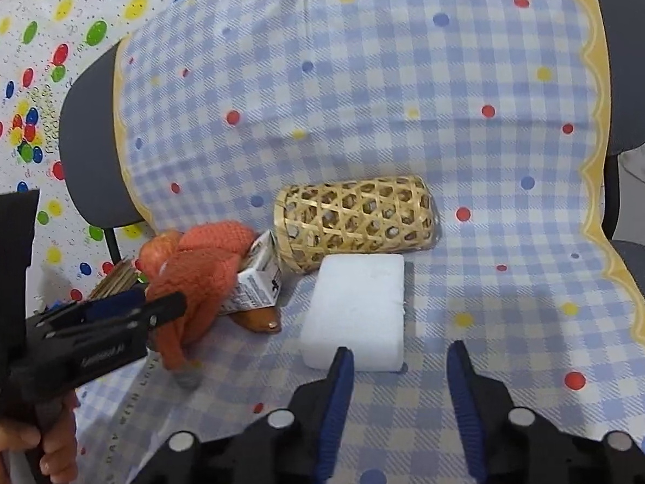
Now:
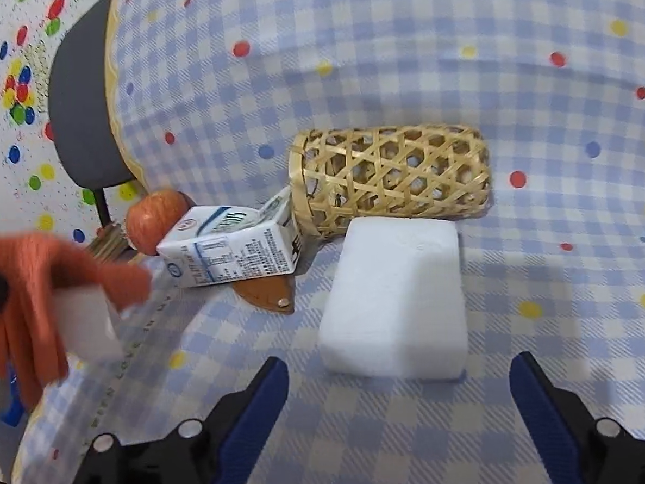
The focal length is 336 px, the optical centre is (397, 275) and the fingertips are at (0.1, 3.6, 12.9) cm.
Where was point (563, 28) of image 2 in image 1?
[493, 82]
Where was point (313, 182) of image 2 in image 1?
[293, 228]
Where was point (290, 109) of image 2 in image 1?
[275, 167]
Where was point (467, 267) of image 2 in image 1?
[414, 289]
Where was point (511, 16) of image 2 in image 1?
[447, 79]
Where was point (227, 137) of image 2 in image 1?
[225, 189]
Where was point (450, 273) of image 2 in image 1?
[395, 294]
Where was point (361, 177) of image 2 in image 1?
[330, 222]
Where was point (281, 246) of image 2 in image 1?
[262, 286]
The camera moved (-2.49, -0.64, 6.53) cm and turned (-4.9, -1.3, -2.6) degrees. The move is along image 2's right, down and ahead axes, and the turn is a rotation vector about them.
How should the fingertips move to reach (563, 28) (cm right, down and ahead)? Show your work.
Same point in image 1: (493, 82)
Lens distortion: too large to triangulate
Depth by eye ≈ 18.1 cm
Right of the camera ≈ 12.7 cm
Down from the camera ≈ -19.0 cm
From the fingertips = (right, down, depth) − fingertips = (12.7, -19.0, 18.1) − (0.1, 3.6, 12.9) = (12.6, -22.6, 5.2) cm
Would closing now pinch that exact spot? no
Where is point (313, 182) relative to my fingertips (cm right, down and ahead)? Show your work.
Same point in image 1: (293, 228)
Lens distortion: too large to triangulate
Depth by eye ≈ 20.8 cm
Right of the camera ≈ -5.4 cm
Down from the camera ≈ -6.1 cm
From the fingertips = (right, down, depth) − fingertips = (-5.4, -6.1, 20.8) − (0.1, 3.6, 12.9) = (-5.5, -9.7, 7.9) cm
Would closing now pinch that exact spot? no
